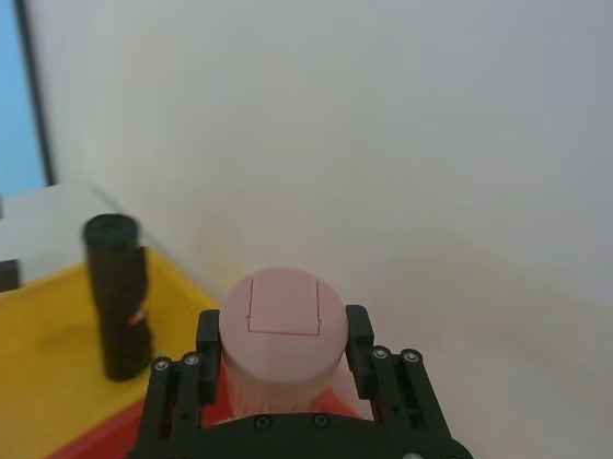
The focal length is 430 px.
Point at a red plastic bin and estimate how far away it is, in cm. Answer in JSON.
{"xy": [99, 457], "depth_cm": 27.2}
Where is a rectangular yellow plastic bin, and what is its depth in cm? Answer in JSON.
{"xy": [12, 375], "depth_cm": 39.7}
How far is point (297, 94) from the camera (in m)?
0.347
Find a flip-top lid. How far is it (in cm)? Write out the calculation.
Location: (281, 341)
Endpoints: (220, 326), (346, 326)
Size in pixels = 346 - 220 = 126 px
Actual size ≈ 4.6 cm
Depth = focal length × actual size / size in pixels = 430 × 4.6 / 126 = 15.7 cm
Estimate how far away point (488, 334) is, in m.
0.290
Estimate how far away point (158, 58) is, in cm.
48.7
